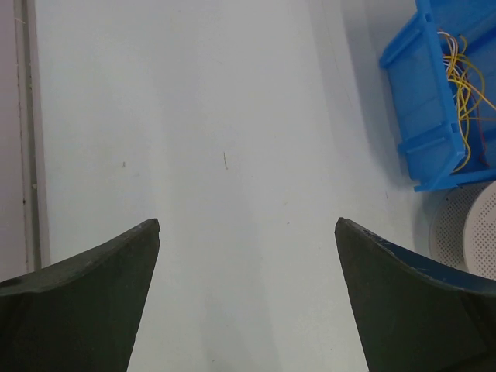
By how much, and which way, is the blue bin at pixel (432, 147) off to the side of the gripper?
(A) left by 23.3 cm (B) right by 23.3 cm
(B) right by 23.3 cm

How far is the white disc at pixel (479, 232) from the end effector fingertips?
(A) 37.2 cm (B) 123.8 cm (C) 55.5 cm (D) 82.9 cm
(A) 37.2 cm

Report the distance the blue bin lies ahead of the fingertips along the gripper's heading.
(A) 19.9 cm (B) 41.9 cm (C) 28.9 cm
(A) 19.9 cm

